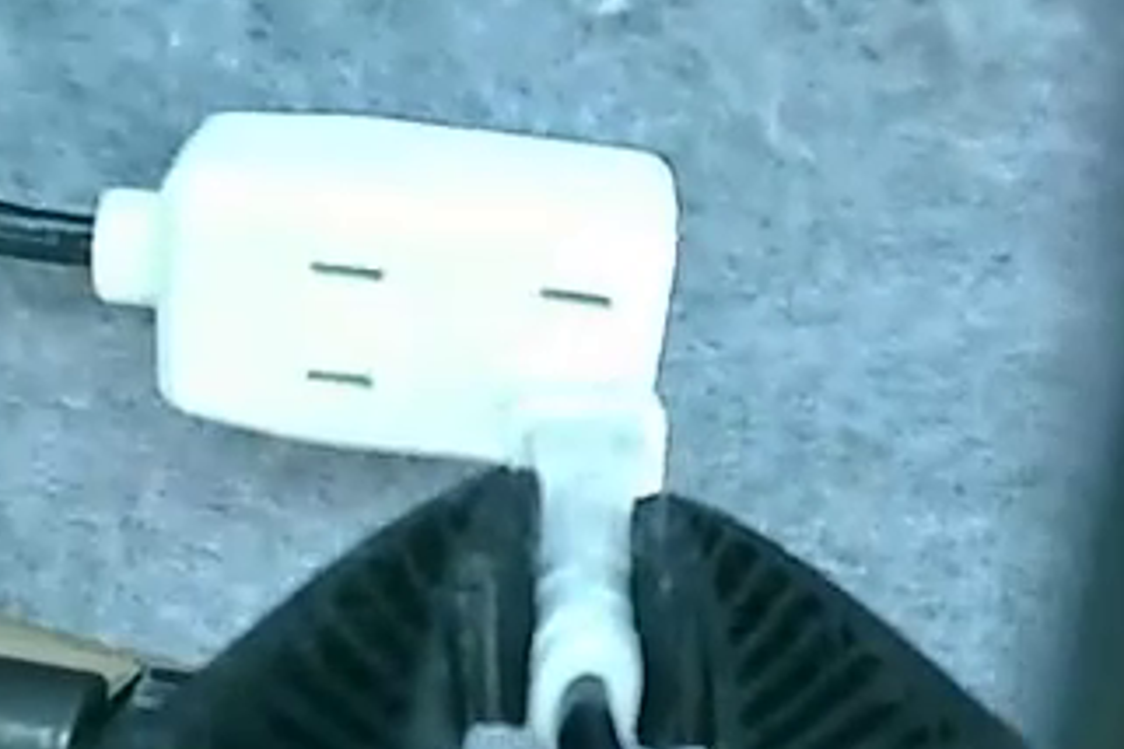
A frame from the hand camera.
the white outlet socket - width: 33 millimetres
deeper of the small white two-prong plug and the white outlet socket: The white outlet socket
